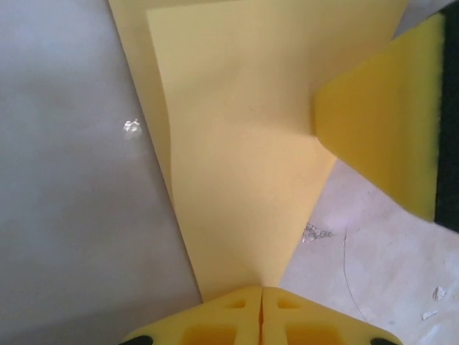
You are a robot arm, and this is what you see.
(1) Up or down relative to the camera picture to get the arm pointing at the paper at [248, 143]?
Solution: Up
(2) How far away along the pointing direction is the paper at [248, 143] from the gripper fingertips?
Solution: 1.4 centimetres
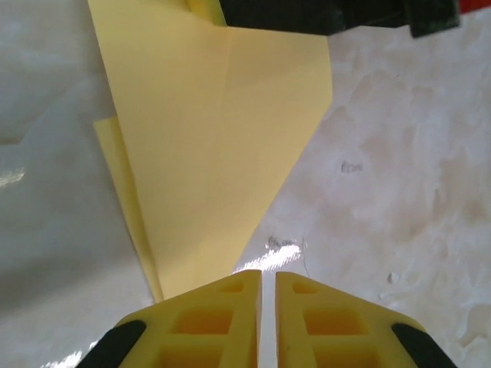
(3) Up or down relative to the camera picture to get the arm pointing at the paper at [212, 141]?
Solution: Up
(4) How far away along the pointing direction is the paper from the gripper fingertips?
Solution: 5.8 centimetres
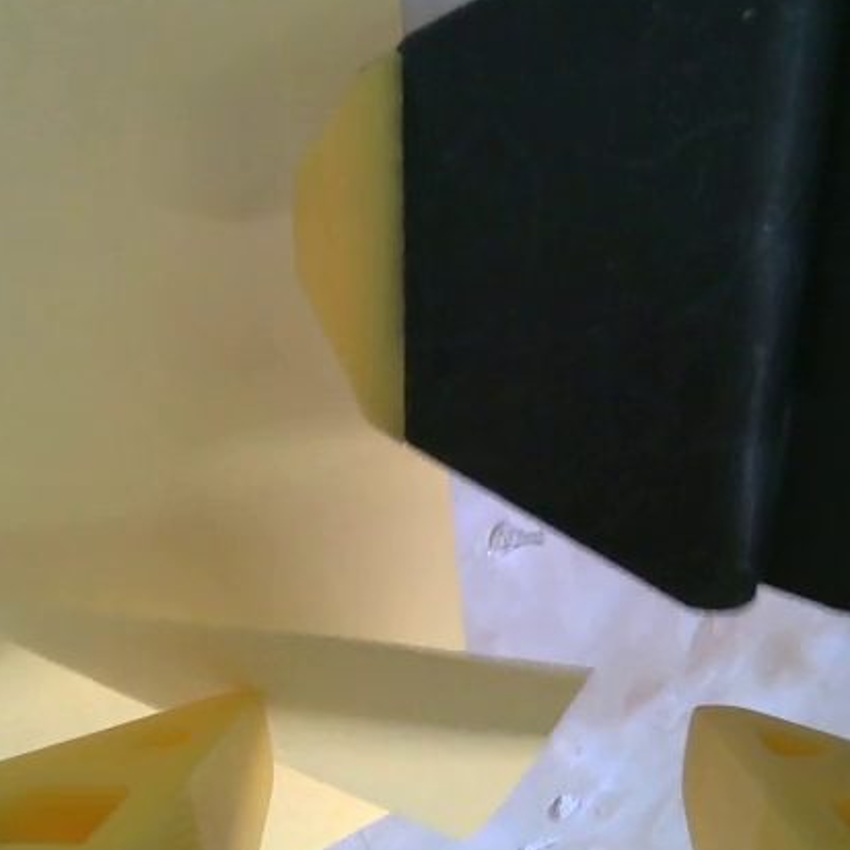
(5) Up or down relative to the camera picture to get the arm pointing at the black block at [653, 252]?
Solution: Up
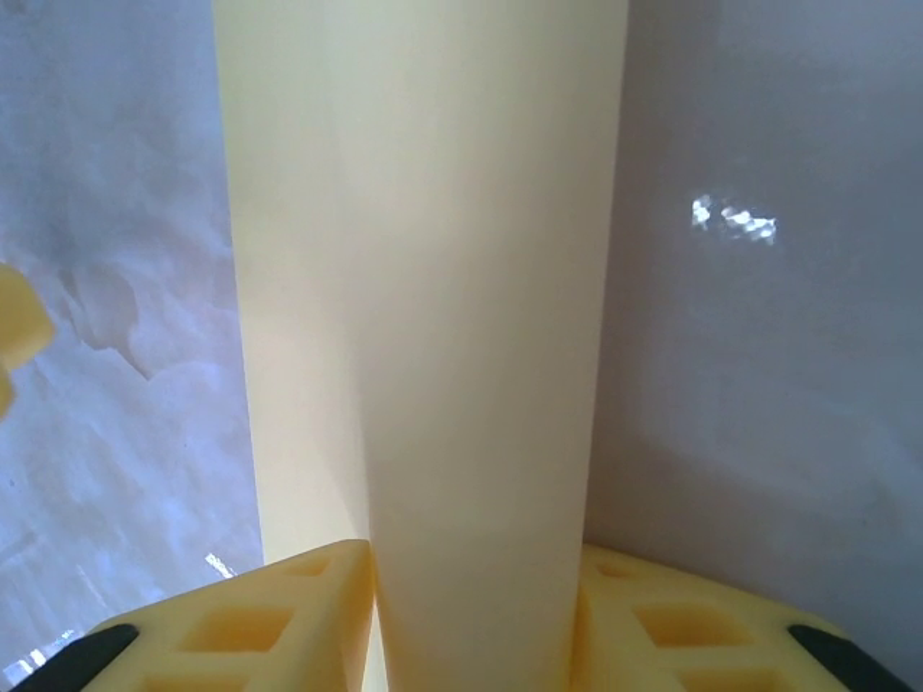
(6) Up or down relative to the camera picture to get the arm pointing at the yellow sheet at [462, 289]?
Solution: Up
